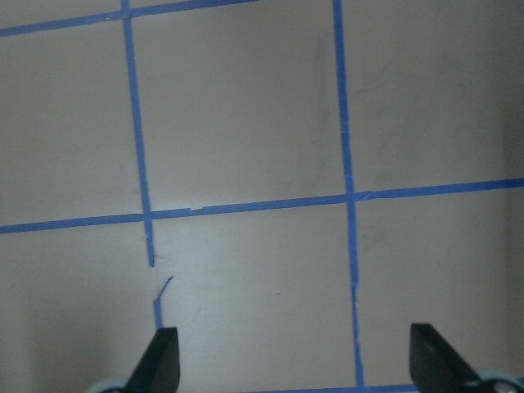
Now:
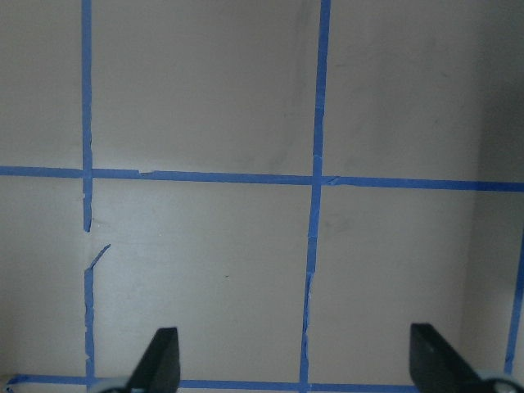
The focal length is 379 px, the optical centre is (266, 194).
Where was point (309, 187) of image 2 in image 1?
[344, 204]
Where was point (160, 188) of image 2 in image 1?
[211, 221]
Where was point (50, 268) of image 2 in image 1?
[124, 302]
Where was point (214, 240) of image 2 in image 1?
[263, 262]
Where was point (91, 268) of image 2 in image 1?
[158, 299]
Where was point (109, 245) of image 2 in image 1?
[172, 276]
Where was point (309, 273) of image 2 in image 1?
[354, 284]
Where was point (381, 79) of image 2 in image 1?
[399, 98]
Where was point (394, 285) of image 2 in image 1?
[437, 287]
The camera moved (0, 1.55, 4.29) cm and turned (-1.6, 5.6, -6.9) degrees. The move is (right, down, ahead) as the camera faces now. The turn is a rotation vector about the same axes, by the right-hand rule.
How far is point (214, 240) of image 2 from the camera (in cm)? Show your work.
Match in image 1: (263, 262)
Lens distortion: small
Corrected for the turn = (263, 262) rotated by (1.6, -5.6, 6.9) degrees = (218, 248)
Shift in y = 248 - 240 = 8 px, too small to triangulate
Estimated depth: about 41.9 cm
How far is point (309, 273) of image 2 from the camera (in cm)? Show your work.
Match in image 1: (354, 284)
Lens distortion: small
Corrected for the turn = (354, 284) rotated by (1.6, -5.6, 6.9) degrees = (305, 279)
Shift in y = 279 - 273 = 6 px, too small to triangulate
Estimated depth: about 42.5 cm
